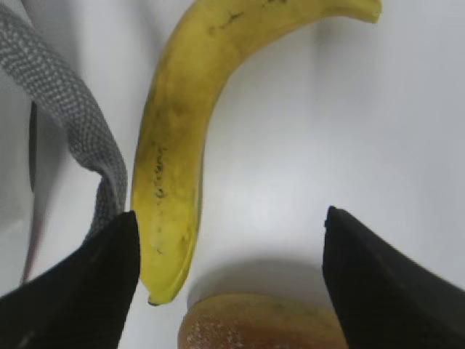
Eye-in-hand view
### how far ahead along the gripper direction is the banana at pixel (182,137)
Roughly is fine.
Around 6 cm

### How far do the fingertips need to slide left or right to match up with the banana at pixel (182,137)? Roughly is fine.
2 cm to the left

